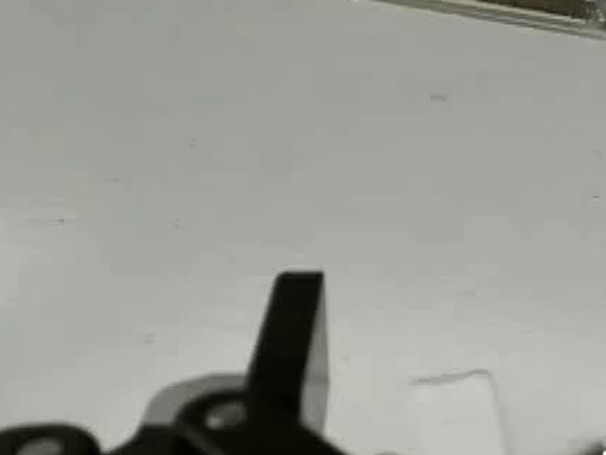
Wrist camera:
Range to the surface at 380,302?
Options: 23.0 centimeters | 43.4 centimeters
43.4 centimeters
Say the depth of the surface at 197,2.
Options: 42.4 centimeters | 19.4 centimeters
42.4 centimeters
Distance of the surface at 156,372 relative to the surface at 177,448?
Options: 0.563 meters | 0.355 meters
0.355 meters
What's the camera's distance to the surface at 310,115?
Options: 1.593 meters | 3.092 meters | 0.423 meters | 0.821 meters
0.423 meters
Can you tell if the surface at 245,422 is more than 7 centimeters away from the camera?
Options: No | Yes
Yes
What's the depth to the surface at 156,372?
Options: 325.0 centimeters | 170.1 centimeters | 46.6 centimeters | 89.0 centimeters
46.6 centimeters
